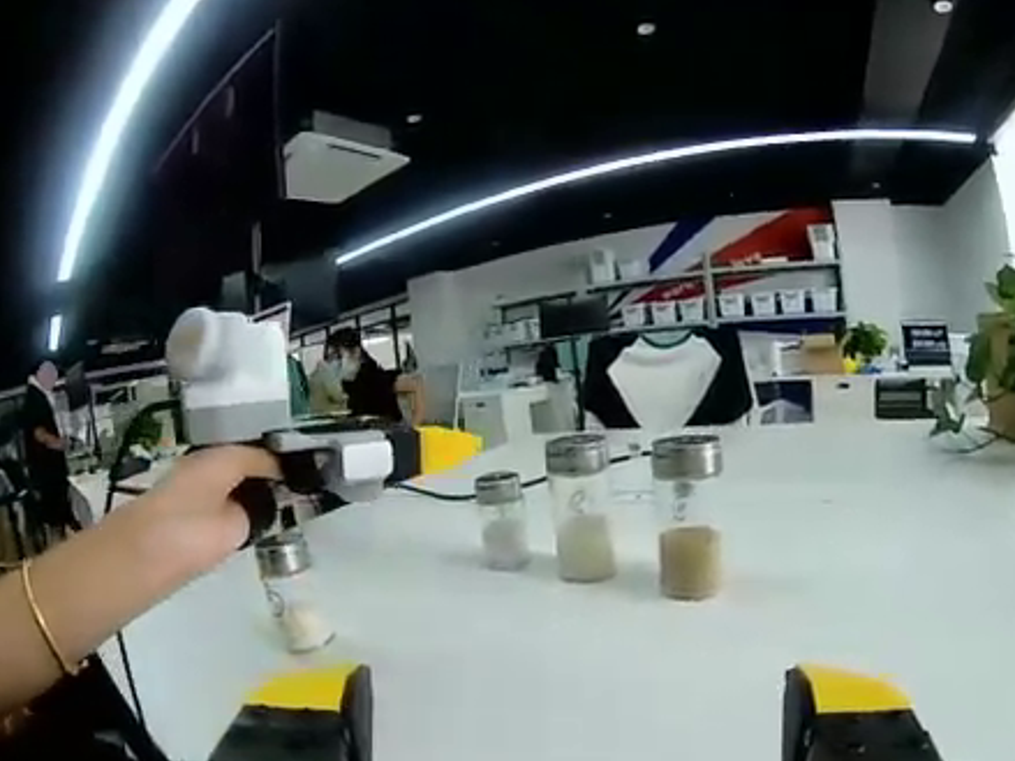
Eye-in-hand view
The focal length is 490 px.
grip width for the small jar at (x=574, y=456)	0.047 m
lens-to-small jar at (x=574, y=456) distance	0.397 m
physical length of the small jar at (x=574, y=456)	0.126 m
